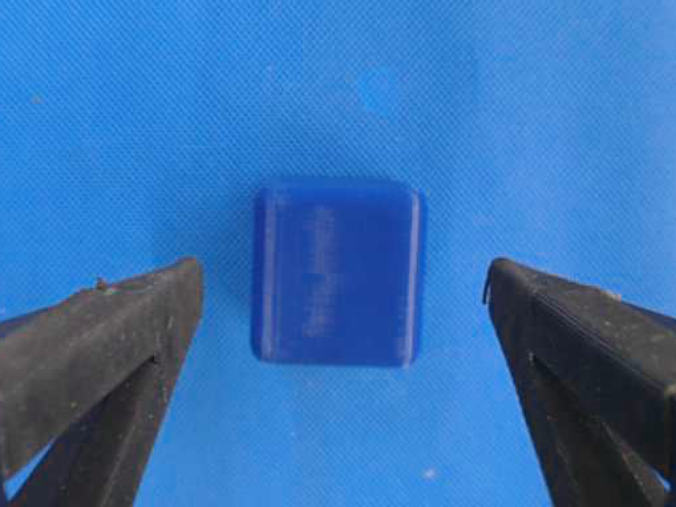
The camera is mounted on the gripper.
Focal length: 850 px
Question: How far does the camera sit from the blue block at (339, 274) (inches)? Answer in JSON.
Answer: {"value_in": 7.0}

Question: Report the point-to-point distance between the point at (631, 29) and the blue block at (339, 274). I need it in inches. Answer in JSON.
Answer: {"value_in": 4.0}

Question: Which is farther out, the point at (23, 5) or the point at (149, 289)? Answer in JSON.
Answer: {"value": "point at (23, 5)"}

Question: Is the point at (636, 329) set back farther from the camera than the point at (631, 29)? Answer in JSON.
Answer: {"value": false}

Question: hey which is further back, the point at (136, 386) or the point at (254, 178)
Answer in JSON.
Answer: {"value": "point at (254, 178)"}

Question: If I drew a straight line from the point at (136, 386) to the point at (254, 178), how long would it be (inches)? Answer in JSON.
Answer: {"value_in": 3.4}

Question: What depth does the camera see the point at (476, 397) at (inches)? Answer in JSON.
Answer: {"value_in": 8.9}

